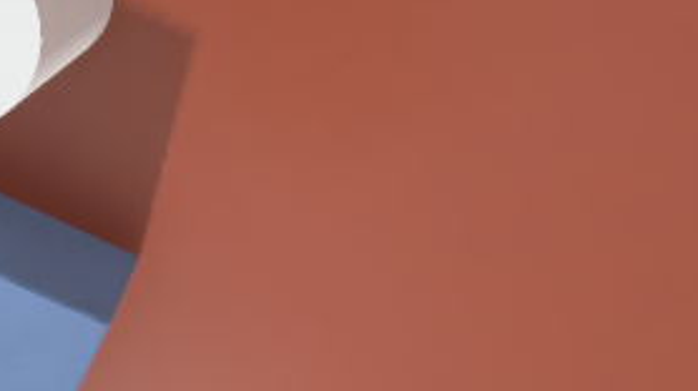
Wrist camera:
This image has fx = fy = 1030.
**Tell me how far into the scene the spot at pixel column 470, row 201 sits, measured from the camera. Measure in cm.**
Approx. 29 cm.

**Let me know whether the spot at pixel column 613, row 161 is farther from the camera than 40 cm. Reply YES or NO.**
NO.

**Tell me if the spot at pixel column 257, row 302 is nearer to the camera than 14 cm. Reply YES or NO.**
NO.

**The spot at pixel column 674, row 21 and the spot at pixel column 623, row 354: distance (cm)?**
Approx. 9 cm.

